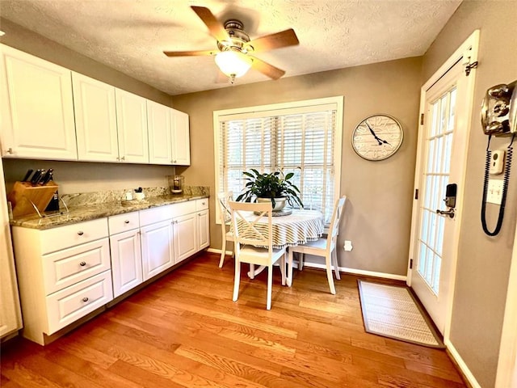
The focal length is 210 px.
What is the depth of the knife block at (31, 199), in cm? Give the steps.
Endpoints: (8, 194), (54, 194)
True size ≈ 35.1 cm
Size in the image = 54 − 8 = 46 px
Distance = focal length × true size ÷ size in the image = 210 × 35.1 ÷ 46 = 160.2 cm
